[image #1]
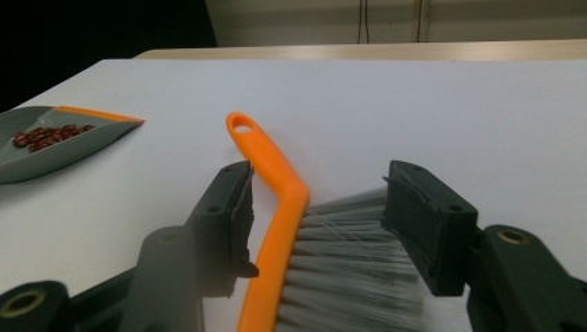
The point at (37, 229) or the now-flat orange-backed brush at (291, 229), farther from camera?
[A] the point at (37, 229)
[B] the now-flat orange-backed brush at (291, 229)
A

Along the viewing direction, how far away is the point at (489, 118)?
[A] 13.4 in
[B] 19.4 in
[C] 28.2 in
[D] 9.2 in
D

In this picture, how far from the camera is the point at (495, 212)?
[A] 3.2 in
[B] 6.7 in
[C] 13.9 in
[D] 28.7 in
B

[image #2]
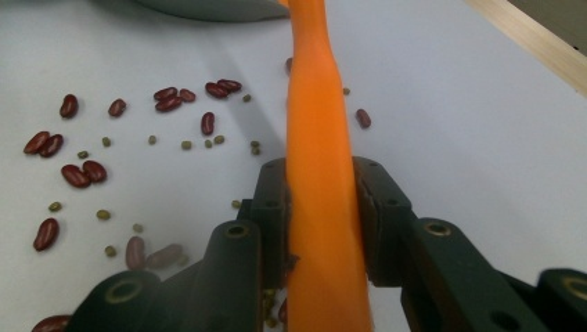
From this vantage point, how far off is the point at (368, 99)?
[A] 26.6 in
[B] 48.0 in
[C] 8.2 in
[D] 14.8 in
C

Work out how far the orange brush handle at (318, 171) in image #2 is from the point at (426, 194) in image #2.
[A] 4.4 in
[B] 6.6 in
A

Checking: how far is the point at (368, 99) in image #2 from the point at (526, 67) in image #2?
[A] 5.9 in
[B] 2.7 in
A

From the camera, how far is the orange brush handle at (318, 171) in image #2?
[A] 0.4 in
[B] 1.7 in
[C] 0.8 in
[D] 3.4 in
D

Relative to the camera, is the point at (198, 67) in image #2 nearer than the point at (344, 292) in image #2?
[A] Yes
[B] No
B

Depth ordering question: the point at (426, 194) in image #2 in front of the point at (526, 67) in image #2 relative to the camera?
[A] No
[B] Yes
B

